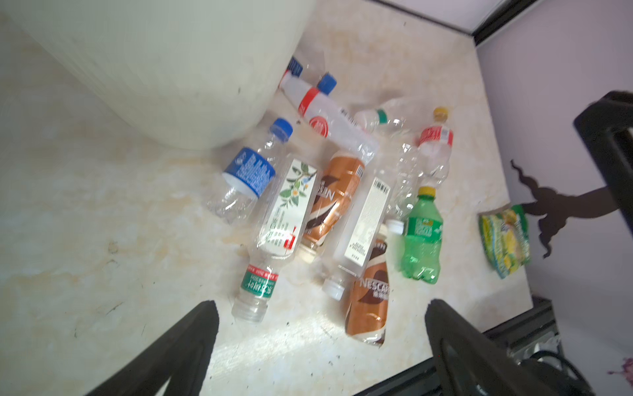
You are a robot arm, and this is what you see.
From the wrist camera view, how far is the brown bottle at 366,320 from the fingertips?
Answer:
0.249 m.
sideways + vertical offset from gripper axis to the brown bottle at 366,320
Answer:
Right 0.066 m, then down 0.200 m.
